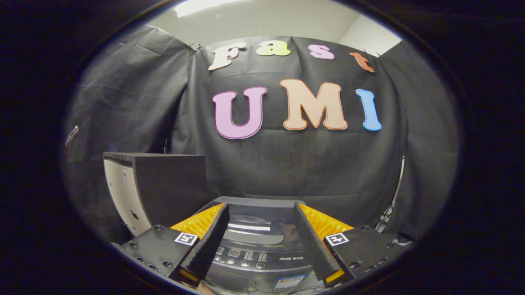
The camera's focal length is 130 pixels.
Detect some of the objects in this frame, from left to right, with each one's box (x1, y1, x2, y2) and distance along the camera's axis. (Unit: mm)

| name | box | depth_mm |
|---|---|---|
| black curtain | [171, 36, 407, 225] | 588 |
| purple letter U | [212, 87, 267, 139] | 664 |
| beige letter M | [280, 79, 348, 130] | 566 |
| blue letter I | [356, 89, 382, 131] | 556 |

